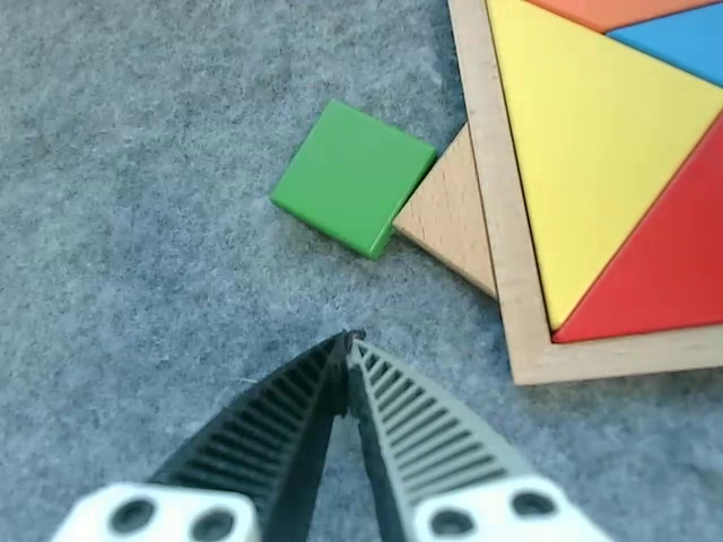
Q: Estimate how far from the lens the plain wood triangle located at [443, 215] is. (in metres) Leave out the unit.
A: 0.138
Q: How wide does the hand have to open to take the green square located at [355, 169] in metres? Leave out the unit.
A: 0.035
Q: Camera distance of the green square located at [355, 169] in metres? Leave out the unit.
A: 0.145
